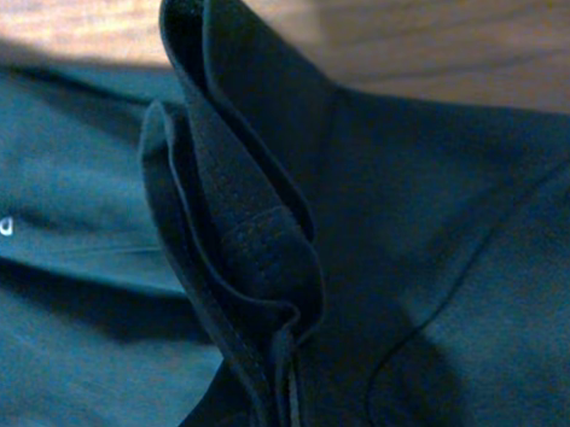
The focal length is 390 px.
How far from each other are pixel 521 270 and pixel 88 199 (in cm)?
18.8

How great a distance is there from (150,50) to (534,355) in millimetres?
215

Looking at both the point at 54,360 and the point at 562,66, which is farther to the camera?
the point at 54,360

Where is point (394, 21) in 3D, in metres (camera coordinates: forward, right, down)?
(0.160, 0.045, -0.079)

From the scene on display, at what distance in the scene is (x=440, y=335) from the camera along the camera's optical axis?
0.175 metres

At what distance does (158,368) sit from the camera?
0.179 meters

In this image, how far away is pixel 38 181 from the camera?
17.1 cm

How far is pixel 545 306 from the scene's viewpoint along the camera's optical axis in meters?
0.168

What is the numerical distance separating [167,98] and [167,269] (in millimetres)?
75

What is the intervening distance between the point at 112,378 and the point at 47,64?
0.148m

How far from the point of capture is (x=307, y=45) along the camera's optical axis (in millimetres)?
164

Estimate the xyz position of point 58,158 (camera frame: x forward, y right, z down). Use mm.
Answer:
(169, -99, -24)

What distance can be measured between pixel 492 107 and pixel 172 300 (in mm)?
162

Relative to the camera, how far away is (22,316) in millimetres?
178

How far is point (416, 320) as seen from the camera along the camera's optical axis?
17.5 centimetres

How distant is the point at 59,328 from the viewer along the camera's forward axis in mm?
177

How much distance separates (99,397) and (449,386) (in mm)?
165

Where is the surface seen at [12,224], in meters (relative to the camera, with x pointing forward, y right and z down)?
(0.174, -0.124, 0.005)

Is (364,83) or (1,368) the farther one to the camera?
(1,368)

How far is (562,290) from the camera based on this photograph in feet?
0.548
